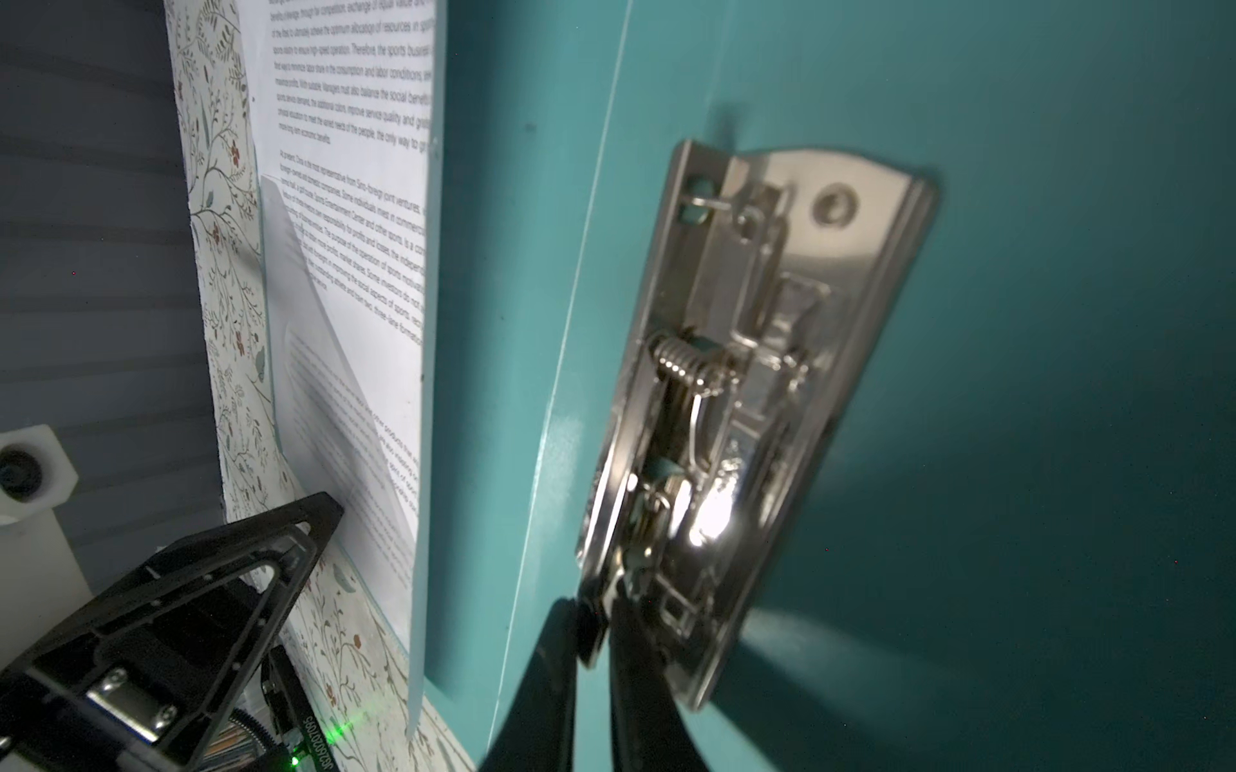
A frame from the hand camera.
The metal clip at (x=787, y=237): how long? Reply in plain English.
The true length of the metal clip at (x=787, y=237), not its pixel size, is 3.1 in.

How far off is the metal clip at (x=787, y=237) from whoever took this picture? Reply in plain English.
The metal clip at (x=787, y=237) is at a depth of 2.4 in.

I need the width of the metal clip at (x=787, y=237). Reply in plain English.
To fit around the metal clip at (x=787, y=237), the fingers should spread 1.3 in.

